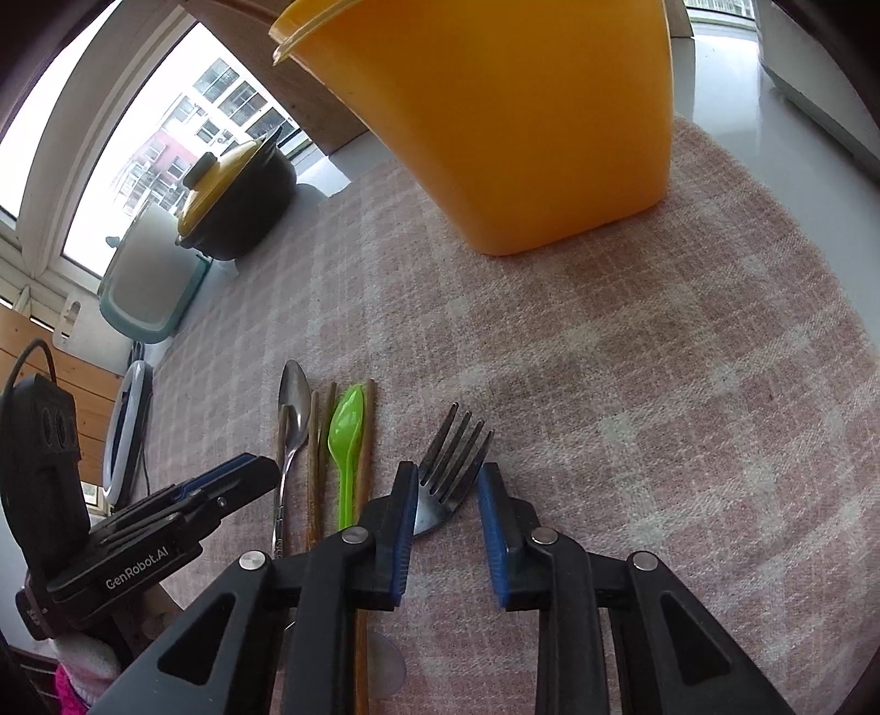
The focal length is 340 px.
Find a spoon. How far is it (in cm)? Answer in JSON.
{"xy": [346, 425], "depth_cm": 15.8}
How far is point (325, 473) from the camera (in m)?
0.163
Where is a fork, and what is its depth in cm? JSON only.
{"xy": [444, 485], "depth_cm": 13.2}
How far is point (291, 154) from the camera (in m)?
0.388
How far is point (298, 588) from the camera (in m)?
0.059
